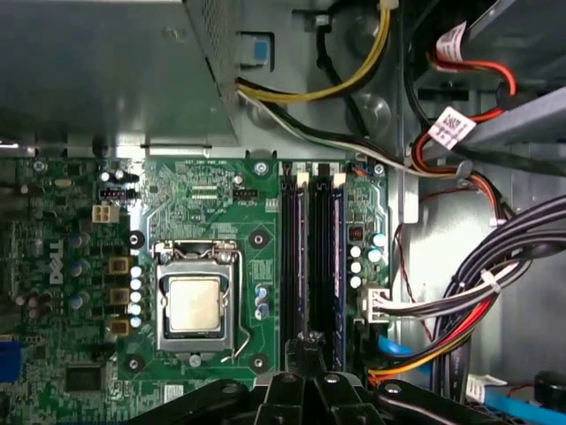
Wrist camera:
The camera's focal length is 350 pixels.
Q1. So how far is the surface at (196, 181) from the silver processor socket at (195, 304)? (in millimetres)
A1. 73 mm

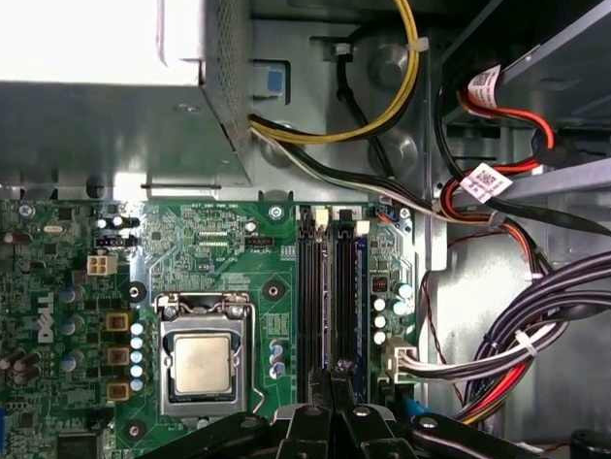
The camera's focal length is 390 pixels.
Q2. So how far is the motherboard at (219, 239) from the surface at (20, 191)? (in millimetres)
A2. 112 mm

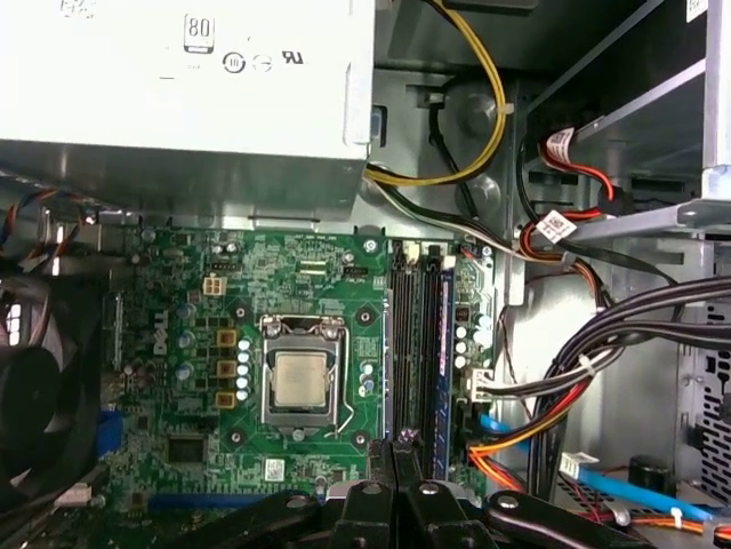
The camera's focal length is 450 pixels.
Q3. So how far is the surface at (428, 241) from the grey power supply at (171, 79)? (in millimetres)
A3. 181 mm

